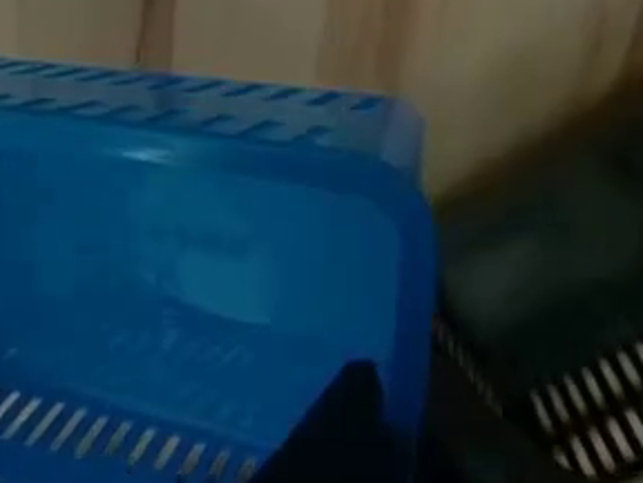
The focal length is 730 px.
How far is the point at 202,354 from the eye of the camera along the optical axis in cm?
16.3

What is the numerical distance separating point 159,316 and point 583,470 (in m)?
0.151

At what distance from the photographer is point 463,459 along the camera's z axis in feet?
0.239

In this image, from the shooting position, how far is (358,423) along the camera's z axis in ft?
0.268

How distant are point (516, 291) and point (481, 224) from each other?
2.9 centimetres

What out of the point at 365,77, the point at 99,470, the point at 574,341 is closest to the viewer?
the point at 99,470

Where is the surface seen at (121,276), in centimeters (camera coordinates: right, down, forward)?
(-4.4, 0.8, 16.1)

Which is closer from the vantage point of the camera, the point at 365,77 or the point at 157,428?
the point at 157,428

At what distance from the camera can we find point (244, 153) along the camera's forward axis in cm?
7.9

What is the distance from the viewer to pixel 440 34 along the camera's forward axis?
0.213 m

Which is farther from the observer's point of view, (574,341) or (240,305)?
(574,341)

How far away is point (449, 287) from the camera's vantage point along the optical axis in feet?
0.793

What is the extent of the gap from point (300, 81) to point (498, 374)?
122 millimetres

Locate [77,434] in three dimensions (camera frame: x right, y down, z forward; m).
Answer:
(-0.056, 0.045, 0.165)

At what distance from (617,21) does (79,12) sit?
0.156 metres

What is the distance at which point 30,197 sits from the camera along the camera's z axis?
0.156m

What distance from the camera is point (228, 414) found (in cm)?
16.3

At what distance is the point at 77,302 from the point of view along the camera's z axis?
166 millimetres

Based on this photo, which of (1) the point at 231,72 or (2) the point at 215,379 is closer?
(2) the point at 215,379

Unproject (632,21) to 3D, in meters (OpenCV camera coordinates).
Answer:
(0.090, -0.063, 0.210)

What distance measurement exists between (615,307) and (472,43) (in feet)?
0.333

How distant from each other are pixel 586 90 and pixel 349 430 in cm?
17.2

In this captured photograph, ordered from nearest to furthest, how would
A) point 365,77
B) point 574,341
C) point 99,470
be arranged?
point 99,470 → point 365,77 → point 574,341
